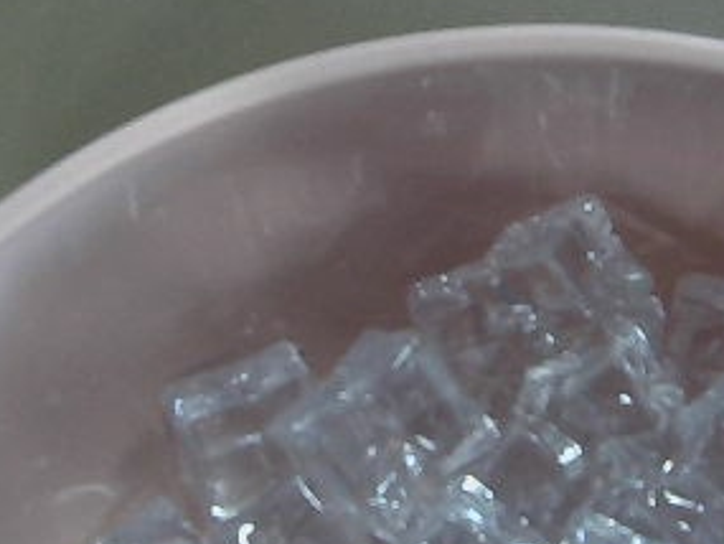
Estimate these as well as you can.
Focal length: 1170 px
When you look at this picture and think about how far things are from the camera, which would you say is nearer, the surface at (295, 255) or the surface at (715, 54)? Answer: the surface at (715, 54)
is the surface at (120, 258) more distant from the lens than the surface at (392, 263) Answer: no
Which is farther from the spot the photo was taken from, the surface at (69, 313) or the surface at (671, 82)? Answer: the surface at (69, 313)
